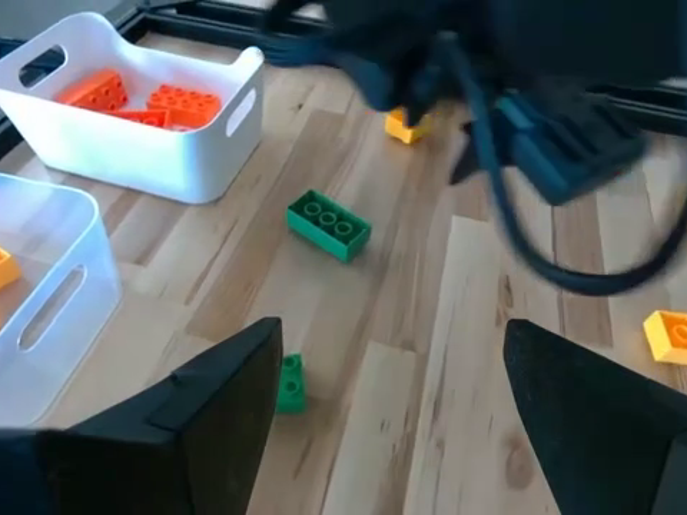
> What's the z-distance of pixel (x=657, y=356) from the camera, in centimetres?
32.0
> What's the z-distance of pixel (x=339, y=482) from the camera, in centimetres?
26.8
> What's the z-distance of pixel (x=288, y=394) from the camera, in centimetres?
27.7
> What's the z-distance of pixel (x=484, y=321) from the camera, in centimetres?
34.0
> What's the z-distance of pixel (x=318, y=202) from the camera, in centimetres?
38.5
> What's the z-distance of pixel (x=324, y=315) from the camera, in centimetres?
33.8
